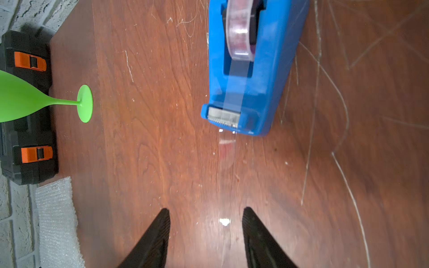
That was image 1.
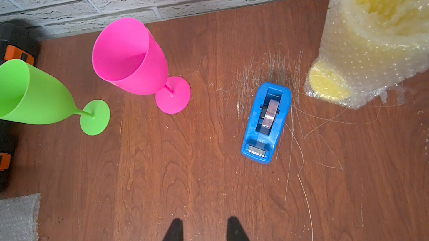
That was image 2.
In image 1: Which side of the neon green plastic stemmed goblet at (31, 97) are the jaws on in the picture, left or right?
Right.
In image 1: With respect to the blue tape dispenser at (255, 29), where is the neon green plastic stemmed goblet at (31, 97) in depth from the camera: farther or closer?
Farther.
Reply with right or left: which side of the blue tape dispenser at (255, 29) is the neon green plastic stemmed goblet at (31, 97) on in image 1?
Left.
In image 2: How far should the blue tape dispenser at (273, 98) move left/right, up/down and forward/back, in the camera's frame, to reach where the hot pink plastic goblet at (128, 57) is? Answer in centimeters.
22.4 centimetres left, 5.5 centimetres up, 1.7 centimetres back.
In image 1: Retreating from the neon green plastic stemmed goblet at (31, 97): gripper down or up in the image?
Down.
